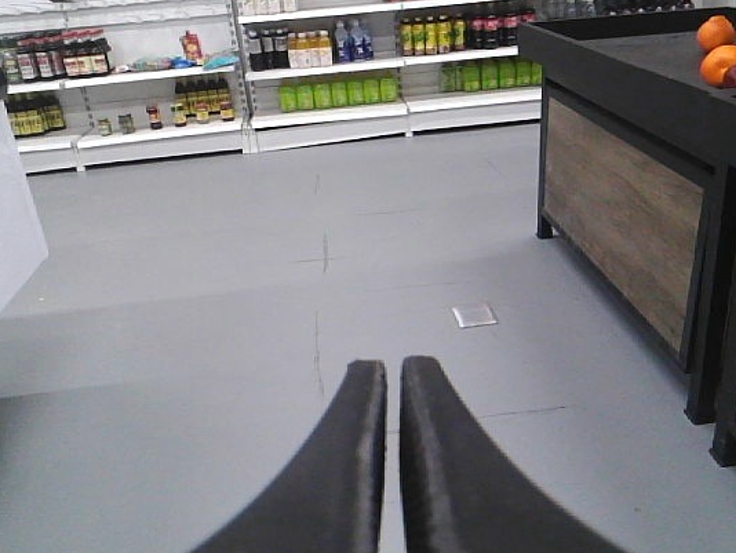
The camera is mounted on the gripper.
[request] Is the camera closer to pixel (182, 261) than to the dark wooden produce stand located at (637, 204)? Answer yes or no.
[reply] no
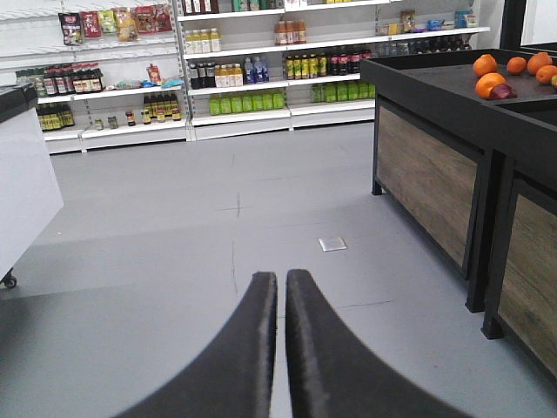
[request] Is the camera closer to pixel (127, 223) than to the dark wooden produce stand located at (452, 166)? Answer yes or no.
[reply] no
